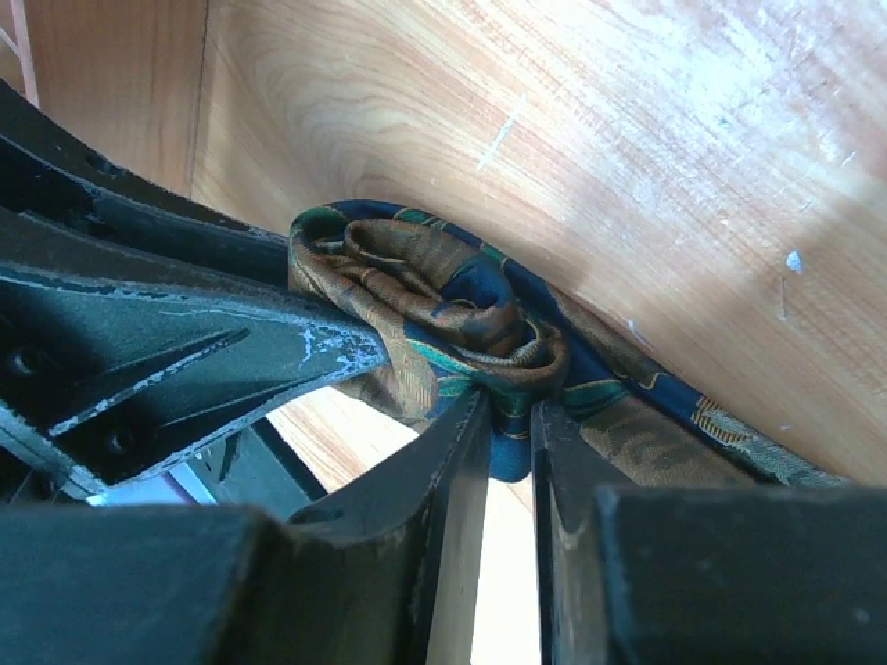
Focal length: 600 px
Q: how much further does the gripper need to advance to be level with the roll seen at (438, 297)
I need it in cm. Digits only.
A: 2.0
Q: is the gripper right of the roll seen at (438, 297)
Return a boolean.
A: true
